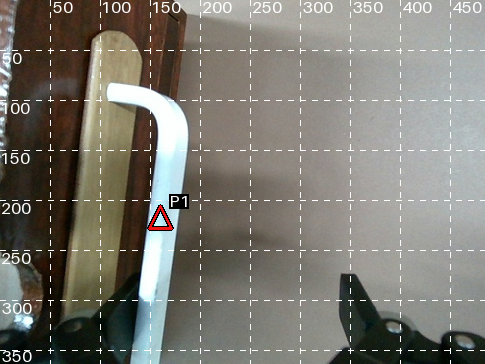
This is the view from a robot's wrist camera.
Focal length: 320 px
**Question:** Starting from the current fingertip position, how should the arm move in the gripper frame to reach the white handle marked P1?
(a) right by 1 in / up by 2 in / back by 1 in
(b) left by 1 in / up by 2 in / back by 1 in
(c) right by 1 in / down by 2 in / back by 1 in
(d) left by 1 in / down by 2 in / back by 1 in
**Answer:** b

